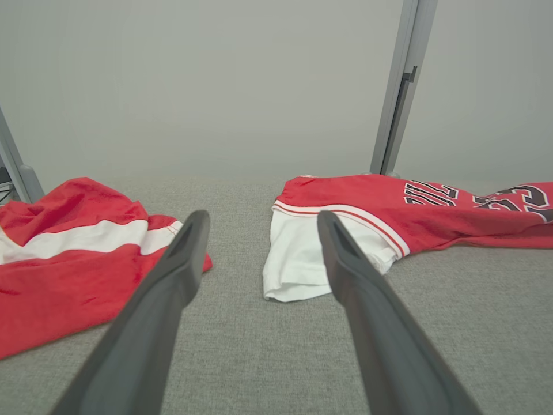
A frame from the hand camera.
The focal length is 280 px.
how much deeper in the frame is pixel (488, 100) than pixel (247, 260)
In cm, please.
36.9 cm

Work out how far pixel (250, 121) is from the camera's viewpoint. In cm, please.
69.1 cm

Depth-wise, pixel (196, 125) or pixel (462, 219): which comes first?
pixel (462, 219)

